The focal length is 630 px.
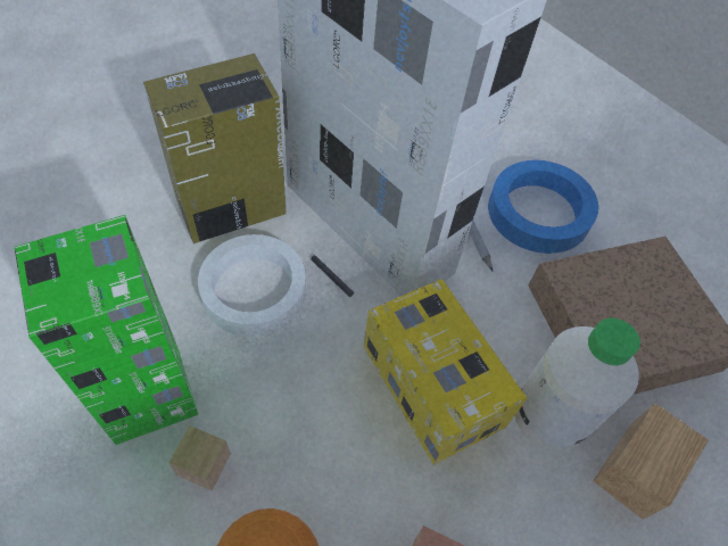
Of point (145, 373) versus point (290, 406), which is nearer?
point (145, 373)

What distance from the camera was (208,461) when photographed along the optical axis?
1.567 feet

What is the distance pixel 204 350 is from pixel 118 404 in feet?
0.382

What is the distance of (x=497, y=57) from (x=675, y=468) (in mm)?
332

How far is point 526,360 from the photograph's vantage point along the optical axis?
583 mm

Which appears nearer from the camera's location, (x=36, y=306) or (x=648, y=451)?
(x=36, y=306)

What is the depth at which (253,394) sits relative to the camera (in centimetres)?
54.5

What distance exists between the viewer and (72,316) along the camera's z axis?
360 millimetres

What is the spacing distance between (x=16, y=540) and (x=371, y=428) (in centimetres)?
29.2

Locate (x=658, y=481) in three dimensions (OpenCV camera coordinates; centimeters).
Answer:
(21.7, 15.5, 48.0)

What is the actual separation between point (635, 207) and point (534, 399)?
29.9cm

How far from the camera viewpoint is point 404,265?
0.574 meters

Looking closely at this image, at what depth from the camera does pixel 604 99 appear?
79.1cm

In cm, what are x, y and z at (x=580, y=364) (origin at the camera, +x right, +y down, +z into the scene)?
(15.2, 6.5, 45.2)

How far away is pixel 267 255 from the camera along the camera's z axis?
0.618 m

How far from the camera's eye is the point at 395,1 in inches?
15.59

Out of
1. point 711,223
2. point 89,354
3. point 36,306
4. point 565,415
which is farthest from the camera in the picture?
point 711,223
